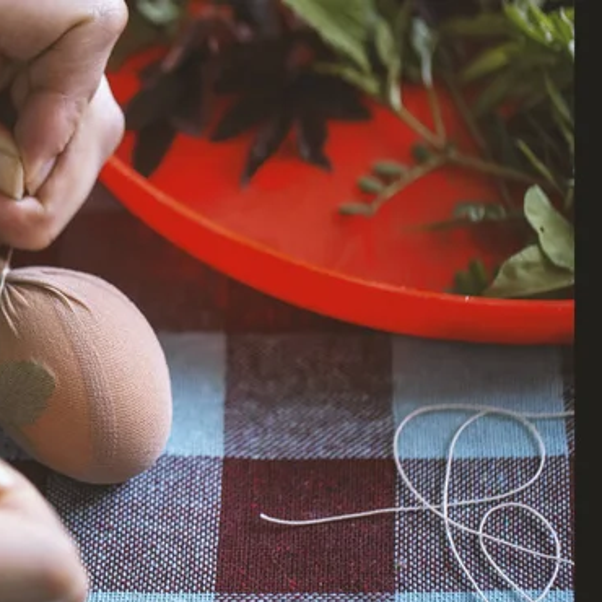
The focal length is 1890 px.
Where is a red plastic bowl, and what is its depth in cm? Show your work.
Pixel: (329, 243)
Edges: (114, 155), (573, 311)
Size in the image = sqrt((573 - 114)^2 + (311 - 155)^2) = 485 px
Actual size ≈ 14.0 cm
Distance from the camera = focal length * actual size / size in the image = 1890 * 14.0 / 485 = 54.6 cm
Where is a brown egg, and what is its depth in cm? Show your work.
Pixel: (75, 375)
Edges: (10, 272), (139, 472)
Size in the image = sqrt((139 - 10)^2 + (472 - 272)^2) = 238 px
Actual size ≈ 5.8 cm
Distance from the camera = focal length * actual size / size in the image = 1890 * 5.8 / 238 = 46.1 cm
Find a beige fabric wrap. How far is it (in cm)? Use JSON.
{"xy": [39, 353], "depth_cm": 45.8}
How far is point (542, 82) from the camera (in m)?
0.543
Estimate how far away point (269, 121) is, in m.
0.569
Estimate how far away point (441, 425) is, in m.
0.500
